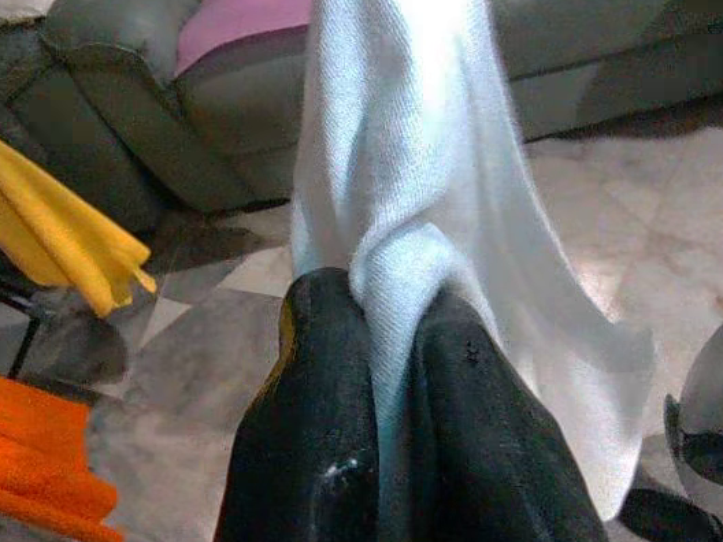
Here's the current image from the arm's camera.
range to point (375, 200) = 8.5 centimeters
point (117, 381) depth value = 110.9 centimeters
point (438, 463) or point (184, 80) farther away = point (184, 80)
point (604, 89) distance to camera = 107.2 centimeters
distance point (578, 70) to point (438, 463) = 110.7 centimeters
